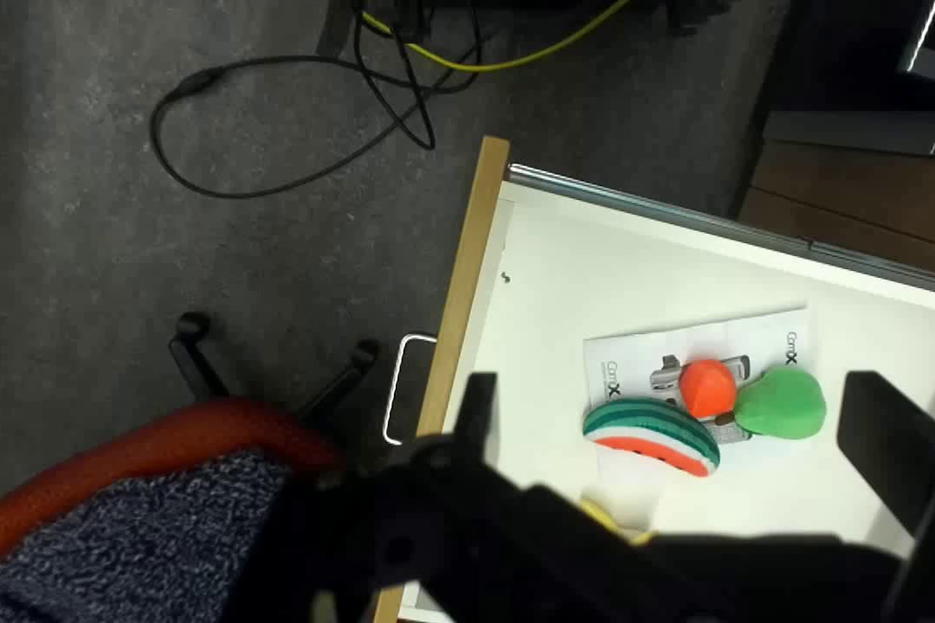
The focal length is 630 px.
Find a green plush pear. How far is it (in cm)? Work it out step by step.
Pixel: (781, 403)
Opposite edges: (776, 436), (787, 366)
Apparent size = √((787 − 776)² + (436 − 366)²) = 71 px
Real size ≈ 6.5 cm
Depth = focal length × real size / apparent size = 630 × 6.5 / 71 = 57.7 cm
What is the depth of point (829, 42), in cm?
92.6
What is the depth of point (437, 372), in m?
0.47
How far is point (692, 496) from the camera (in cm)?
64.6
